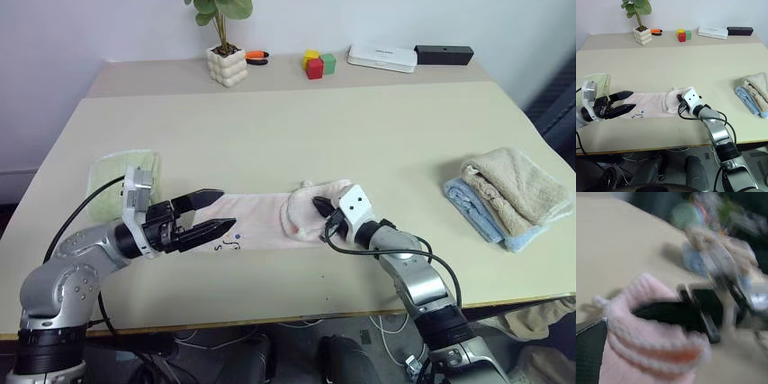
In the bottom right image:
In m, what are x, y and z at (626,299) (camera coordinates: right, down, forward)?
(-0.053, 0.014, 0.294)

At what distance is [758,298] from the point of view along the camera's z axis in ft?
0.994

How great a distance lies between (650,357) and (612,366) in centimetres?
3.6

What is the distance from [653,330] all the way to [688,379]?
0.063 m

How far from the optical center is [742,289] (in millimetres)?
277

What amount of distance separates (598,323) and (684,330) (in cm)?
20.3

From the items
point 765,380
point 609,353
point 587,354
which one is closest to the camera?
point 587,354

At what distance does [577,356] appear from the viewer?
7.3cm

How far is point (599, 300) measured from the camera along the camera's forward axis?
29.6 cm

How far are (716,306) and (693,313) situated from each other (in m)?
0.030

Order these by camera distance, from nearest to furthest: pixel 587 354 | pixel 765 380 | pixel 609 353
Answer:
pixel 587 354
pixel 609 353
pixel 765 380

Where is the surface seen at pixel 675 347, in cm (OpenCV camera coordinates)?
(0.4, 5.7, 23.5)

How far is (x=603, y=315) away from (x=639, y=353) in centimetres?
6.8

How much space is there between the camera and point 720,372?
0.920 ft

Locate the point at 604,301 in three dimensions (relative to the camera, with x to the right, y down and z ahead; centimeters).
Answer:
(-8.0, 1.7, 29.4)

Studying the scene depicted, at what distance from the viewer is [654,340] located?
0.255 metres

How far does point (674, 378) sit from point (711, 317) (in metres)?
0.091

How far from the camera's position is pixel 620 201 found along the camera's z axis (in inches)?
34.53

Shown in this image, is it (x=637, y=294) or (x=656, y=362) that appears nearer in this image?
(x=656, y=362)

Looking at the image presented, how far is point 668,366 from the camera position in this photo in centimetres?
23.1

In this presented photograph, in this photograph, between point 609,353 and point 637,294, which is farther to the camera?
point 637,294

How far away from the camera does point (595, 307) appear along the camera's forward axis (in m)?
0.294
